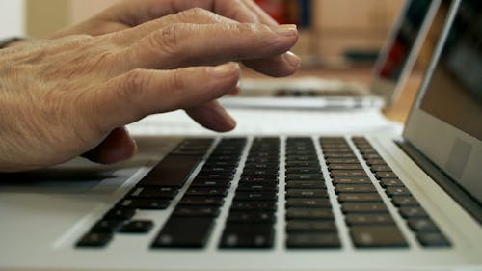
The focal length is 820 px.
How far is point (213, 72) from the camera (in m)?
0.289
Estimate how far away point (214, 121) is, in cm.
41.6
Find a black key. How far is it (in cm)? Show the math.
Pixel: (172, 171)
Edge pixels: (138, 184), (201, 156)
Size in the image = sqrt((201 - 138)**2 + (184 - 156)**2) = 69 px
Actual size ~ 2.7 cm
Distance = focal length * actual size / size in the image = 820 * 2.7 / 69 = 32.1 cm
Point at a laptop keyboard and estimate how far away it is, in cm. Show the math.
Pixel: (264, 195)
Edge pixels: (76, 244), (415, 198)
Size in the image = sqrt((415 - 76)**2 + (244 - 198)**2) = 342 px
Actual size ~ 11.7 cm
Distance = focal length * actual size / size in the image = 820 * 11.7 / 342 = 28.1 cm
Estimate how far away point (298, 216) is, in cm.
26.0
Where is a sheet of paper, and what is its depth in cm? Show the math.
Pixel: (273, 122)
Edge pixels: (128, 126), (400, 124)
Size in the image = sqrt((400 - 128)**2 + (126 - 124)**2) = 272 px
Actual size ~ 16.7 cm
Distance = focal length * actual size / size in the image = 820 * 16.7 / 272 = 50.3 cm
